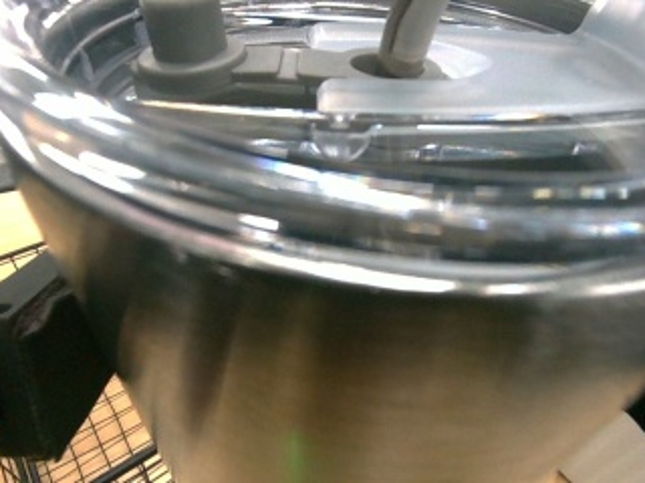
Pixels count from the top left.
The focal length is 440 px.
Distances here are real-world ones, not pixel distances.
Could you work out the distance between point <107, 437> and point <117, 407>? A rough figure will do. 0.02 m
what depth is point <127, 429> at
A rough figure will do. 0.25 m
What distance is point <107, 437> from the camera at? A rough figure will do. 0.24 m
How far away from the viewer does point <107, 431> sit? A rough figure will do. 0.25 m
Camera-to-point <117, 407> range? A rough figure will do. 0.26 m
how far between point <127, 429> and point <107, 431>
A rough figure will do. 0.01 m
